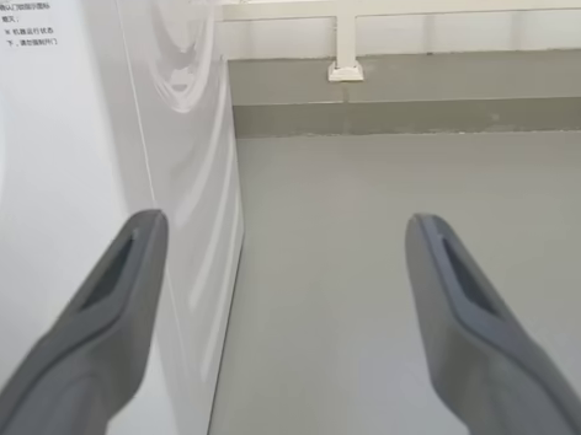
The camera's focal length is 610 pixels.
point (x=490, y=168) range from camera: 101.8 cm
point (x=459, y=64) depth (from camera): 124.9 cm
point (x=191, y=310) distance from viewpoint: 56.1 cm
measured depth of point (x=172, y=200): 49.4 cm
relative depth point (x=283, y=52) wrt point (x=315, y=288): 44.5 cm
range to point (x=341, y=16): 111.8 cm
